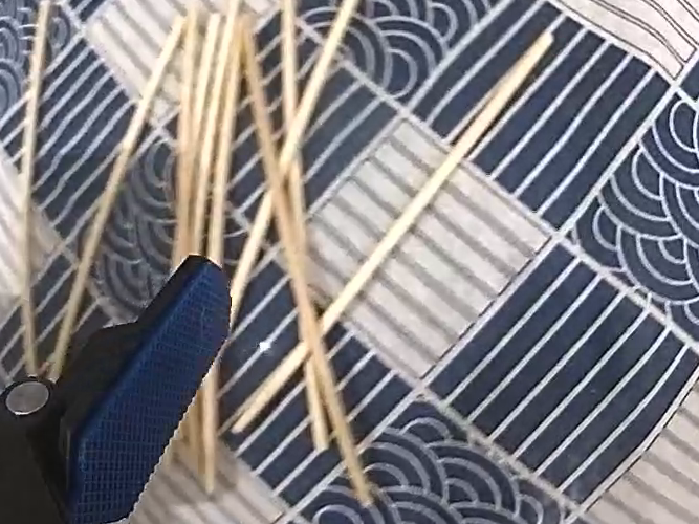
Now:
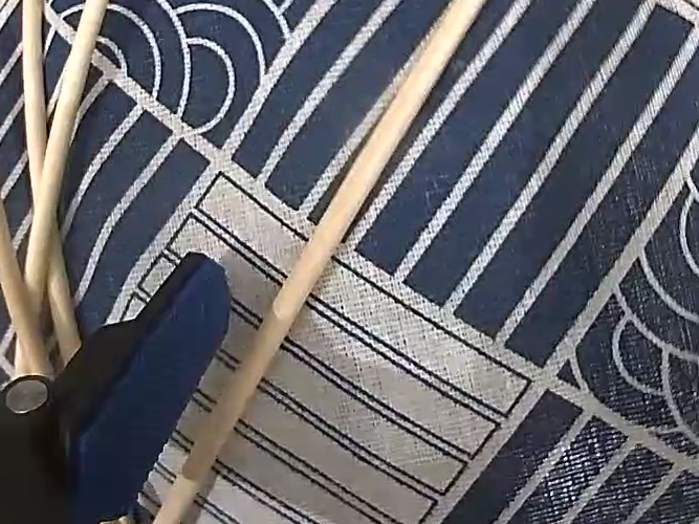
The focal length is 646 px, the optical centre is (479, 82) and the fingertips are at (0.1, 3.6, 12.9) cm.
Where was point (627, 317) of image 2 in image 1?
[603, 207]
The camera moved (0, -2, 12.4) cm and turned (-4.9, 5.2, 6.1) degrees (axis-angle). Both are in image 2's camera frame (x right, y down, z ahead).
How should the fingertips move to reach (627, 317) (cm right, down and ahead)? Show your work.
Match in image 1: (603, 207)
Lens distortion: large, but it mostly cancels out here
With the camera's turn undone = (603, 207) rotated by (4.9, -5.2, -6.1) degrees = (551, 139)
Parallax in y = 139 - 317 = -178 px
Pixels from centre = 139 - 82 = 57 px
Depth = (focal length × move down - pixels from centre × move ahead) / parallax = (646 × (-2) - 57 × 12.4) / (-178) = (-1292 - 706.8) / (-178) = -1998.8 / (-178) = 11.2 cm
Right of the camera ≈ 2.8 cm
Down from the camera ≈ 4.4 cm
From the fingertips = (right, down, depth) - fingertips = (2.8, 4.4, 11.2) - (0.1, 3.6, 12.9) = (2.7, 0.8, -1.7) cm
Between the fingers? maybe
